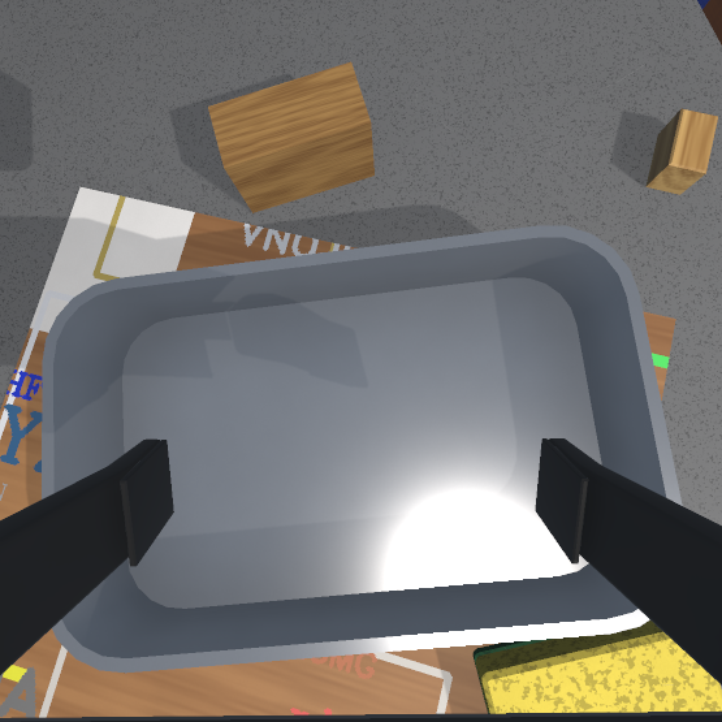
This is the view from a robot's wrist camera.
I'd like the distance from the camera to the block near column 295, row 138. Report lengths in metres. About 0.207 metres
What's the distance to pixel column 448, row 129 from the camera position? Report lengths in metres. About 0.249 metres
Which of these is closer to the viewer: pixel column 602, row 182 or the sponge near column 596, row 675? The sponge near column 596, row 675
Say whether the bin near column 354, row 445 sits closer to the lens than pixel column 279, row 619 does. Answer yes or no. No
distance from the bin near column 354, row 445 to the block near column 295, row 138? Report lengths in metres. About 0.141 metres
